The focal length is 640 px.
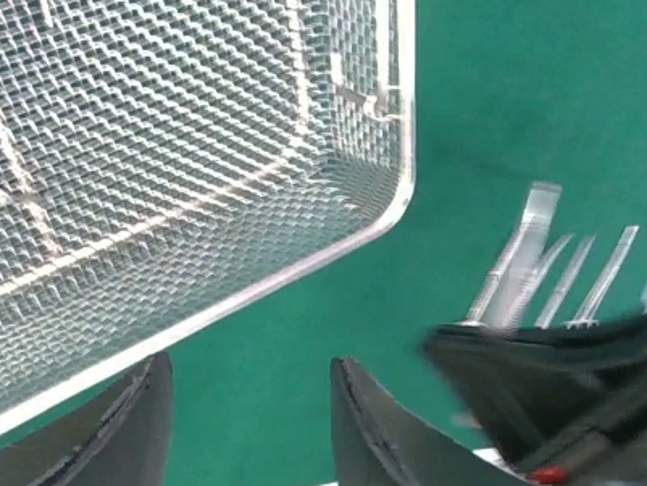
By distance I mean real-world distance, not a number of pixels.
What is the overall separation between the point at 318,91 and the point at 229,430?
0.786 feet

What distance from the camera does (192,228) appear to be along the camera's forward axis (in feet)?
1.11

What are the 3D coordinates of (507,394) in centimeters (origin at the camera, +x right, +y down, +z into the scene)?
(9.2, 7.7, 32.1)

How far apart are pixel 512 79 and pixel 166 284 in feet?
0.93

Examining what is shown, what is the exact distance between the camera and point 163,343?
11.01 inches

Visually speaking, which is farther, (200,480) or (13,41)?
(200,480)

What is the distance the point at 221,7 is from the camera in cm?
30.0

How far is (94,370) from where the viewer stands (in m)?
0.27

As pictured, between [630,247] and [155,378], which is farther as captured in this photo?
[630,247]

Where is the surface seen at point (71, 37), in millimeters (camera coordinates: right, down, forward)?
(-106, -86, 265)

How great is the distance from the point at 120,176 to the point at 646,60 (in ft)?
1.46

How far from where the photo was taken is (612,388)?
0.29 metres

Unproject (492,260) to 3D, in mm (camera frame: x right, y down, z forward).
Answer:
(140, 16, 541)

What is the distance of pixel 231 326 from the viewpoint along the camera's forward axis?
15.55 inches

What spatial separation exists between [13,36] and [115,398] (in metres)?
0.20

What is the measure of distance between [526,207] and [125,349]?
14.68 inches

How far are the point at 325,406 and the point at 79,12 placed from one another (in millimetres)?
338

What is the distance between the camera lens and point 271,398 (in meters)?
0.45

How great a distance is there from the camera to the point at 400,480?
0.250 feet

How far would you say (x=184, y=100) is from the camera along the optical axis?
1.009 feet

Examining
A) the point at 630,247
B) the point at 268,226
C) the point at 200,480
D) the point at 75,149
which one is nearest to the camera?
the point at 75,149

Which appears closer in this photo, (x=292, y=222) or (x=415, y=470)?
(x=415, y=470)

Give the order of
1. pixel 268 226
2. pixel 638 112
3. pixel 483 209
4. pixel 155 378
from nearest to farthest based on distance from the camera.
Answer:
pixel 155 378 < pixel 268 226 < pixel 483 209 < pixel 638 112
